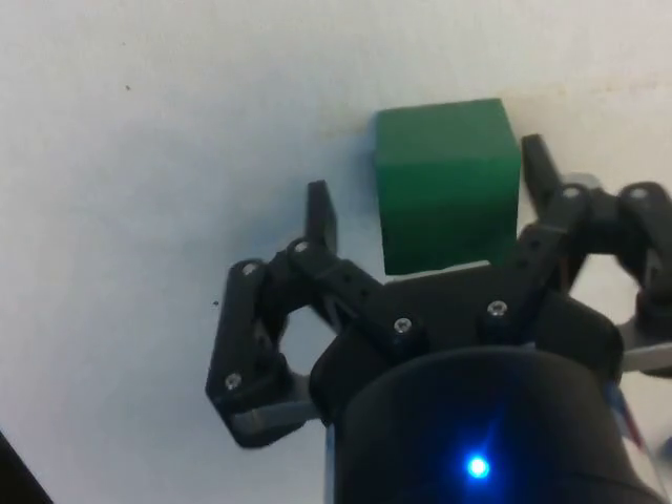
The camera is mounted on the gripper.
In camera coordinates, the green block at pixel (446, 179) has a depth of 21 centimetres.
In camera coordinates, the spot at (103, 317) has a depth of 34 centimetres.
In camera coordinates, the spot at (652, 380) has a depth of 34 centimetres.
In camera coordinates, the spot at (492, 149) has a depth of 21 centimetres.
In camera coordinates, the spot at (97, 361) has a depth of 36 centimetres.
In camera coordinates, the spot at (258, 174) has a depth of 28 centimetres.
